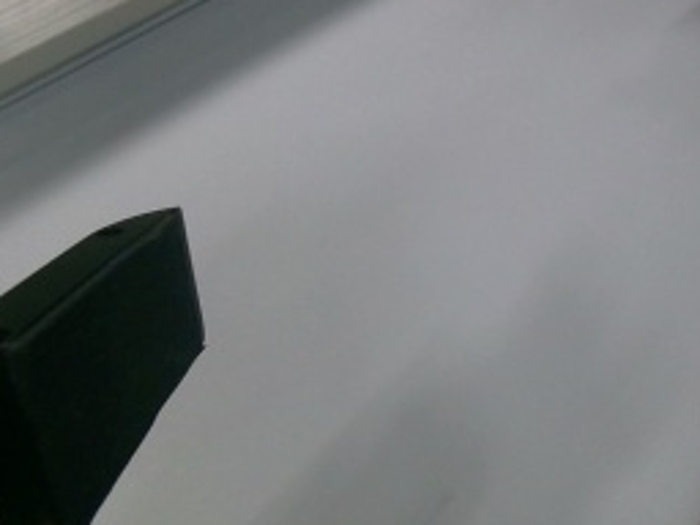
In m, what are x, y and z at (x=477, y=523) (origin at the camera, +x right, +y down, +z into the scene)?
(0.029, 0.059, 0.132)

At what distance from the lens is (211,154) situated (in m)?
0.199

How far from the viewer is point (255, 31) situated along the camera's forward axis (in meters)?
0.231

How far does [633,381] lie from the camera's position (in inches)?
5.68

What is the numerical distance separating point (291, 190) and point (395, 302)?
5.1 cm

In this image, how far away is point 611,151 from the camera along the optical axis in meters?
0.184

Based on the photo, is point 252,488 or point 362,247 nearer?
point 252,488

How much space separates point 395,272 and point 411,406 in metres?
0.039

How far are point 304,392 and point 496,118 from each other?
111 mm

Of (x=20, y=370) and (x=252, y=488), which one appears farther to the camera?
(x=252, y=488)

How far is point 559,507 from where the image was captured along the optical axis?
0.431 ft

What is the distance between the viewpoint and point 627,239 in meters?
0.166

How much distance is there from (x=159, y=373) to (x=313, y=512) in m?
0.067

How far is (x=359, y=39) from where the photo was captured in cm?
22.4

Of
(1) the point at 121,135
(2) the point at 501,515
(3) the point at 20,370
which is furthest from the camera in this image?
(1) the point at 121,135

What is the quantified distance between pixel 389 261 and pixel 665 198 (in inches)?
3.49

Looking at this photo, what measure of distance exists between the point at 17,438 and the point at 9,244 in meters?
0.139

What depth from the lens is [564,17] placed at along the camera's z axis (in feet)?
0.728

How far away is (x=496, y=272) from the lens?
0.165m

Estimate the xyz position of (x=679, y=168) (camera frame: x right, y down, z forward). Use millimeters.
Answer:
(106, -31, 178)

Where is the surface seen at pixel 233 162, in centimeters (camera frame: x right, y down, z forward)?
(-3.6, -3.2, 19.7)

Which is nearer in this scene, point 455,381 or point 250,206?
point 455,381

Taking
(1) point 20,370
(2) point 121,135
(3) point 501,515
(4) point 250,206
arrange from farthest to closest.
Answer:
(2) point 121,135, (4) point 250,206, (3) point 501,515, (1) point 20,370
